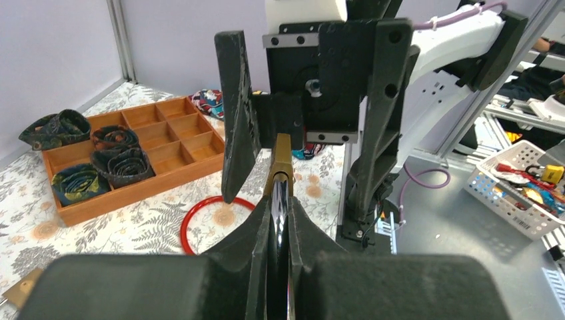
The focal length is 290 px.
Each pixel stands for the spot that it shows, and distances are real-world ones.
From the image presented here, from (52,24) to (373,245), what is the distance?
0.870 metres

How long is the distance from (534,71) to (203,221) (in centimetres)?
151.1

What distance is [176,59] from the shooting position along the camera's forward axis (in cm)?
87.9

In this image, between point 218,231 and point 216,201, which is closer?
point 218,231

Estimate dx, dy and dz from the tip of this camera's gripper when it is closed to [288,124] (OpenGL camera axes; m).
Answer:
(0.006, 0.051, -0.091)

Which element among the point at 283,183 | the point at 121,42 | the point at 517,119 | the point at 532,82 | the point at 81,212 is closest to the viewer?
the point at 283,183

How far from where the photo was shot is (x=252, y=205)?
0.616m

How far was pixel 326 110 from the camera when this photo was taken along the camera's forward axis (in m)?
0.241

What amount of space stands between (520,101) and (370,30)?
142.3 cm

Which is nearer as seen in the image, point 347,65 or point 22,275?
point 347,65

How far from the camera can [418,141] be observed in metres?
0.532

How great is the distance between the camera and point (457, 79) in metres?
0.462

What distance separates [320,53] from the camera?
0.206 m

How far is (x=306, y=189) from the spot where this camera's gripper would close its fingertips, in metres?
0.542

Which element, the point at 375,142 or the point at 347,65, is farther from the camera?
the point at 347,65

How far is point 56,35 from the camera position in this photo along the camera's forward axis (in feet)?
2.184

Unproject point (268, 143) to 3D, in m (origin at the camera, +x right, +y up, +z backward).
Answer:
(-0.014, 0.017, -0.255)

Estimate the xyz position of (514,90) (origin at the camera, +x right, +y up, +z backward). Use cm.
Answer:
(100.7, 31.9, -123.9)

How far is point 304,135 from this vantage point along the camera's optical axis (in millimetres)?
246

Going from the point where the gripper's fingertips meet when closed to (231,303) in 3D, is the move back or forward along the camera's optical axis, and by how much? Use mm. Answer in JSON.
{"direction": "back", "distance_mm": 106}

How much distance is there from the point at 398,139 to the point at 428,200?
0.593 metres

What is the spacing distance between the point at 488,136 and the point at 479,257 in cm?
59.1

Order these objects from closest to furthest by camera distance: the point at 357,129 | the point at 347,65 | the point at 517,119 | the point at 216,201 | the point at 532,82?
1. the point at 347,65
2. the point at 357,129
3. the point at 216,201
4. the point at 517,119
5. the point at 532,82

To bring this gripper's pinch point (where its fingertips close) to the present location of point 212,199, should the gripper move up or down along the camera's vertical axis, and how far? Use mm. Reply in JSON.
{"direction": "down", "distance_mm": 59}

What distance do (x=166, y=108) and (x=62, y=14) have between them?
0.306 m

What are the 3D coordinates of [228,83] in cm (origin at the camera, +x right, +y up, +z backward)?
(-4.1, 5.9, -21.2)

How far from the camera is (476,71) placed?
444mm
